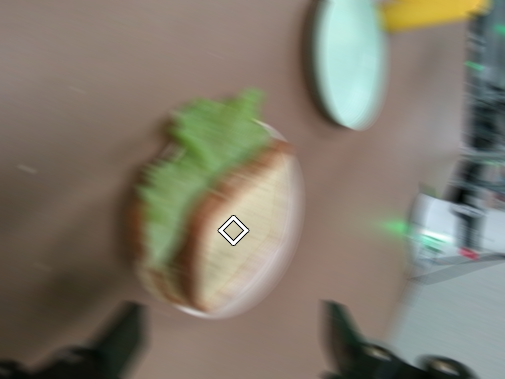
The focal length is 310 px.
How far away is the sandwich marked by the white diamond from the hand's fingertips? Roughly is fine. about 0.09 m
